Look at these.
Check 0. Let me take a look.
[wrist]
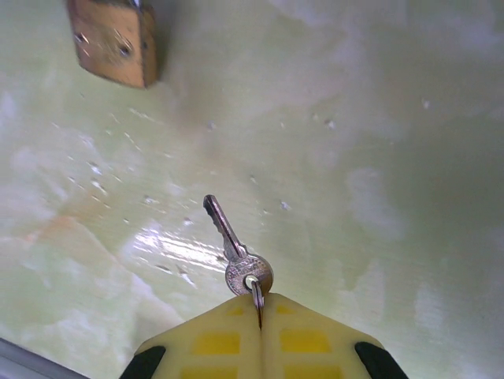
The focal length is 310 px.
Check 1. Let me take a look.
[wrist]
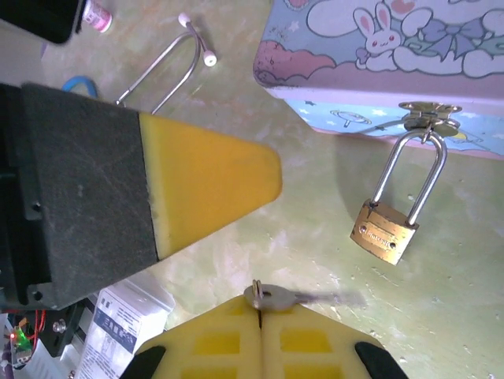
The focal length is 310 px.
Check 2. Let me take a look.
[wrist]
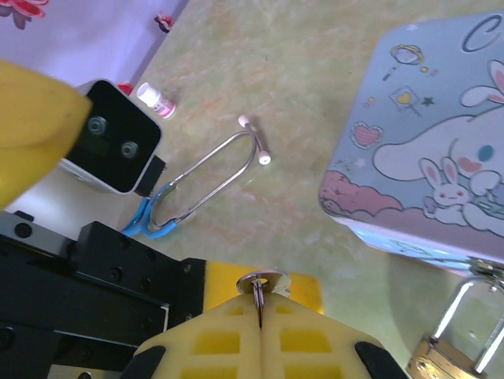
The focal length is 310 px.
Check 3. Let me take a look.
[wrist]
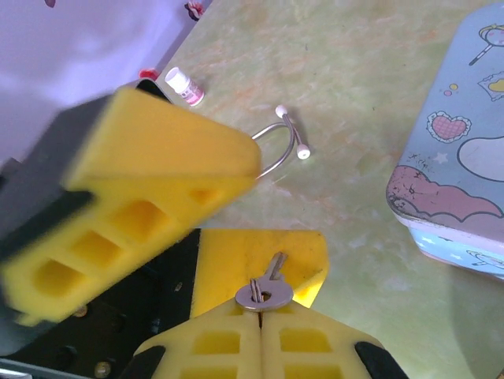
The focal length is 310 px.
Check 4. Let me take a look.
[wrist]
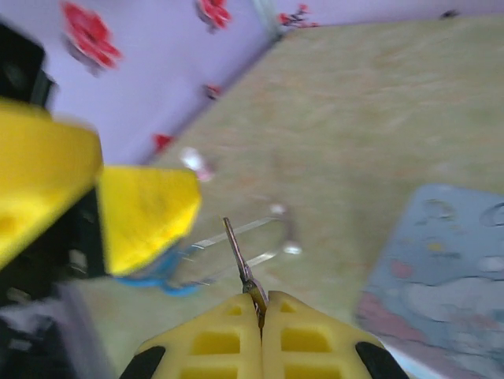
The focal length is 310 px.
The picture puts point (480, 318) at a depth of 173 mm.
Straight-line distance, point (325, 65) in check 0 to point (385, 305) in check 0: 83 mm.
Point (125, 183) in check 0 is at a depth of 124 mm.
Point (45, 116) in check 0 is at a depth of 131 mm.
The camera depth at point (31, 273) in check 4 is 135 mm.
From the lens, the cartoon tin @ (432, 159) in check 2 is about 147 mm away.
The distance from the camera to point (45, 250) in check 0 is 139 mm.
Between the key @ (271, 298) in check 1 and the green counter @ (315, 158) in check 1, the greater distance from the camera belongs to the green counter.
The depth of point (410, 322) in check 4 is 187 mm.
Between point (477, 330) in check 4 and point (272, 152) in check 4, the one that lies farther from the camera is point (272, 152) in check 4.
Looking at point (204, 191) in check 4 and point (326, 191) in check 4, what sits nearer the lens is point (326, 191) in check 4.
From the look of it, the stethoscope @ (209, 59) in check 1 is 278 mm from the camera.
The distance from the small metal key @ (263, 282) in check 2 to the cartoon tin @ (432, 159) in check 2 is 110 mm.
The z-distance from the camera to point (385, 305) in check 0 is 104 mm.
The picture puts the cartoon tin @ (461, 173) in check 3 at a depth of 135 mm.
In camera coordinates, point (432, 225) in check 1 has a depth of 170 mm.
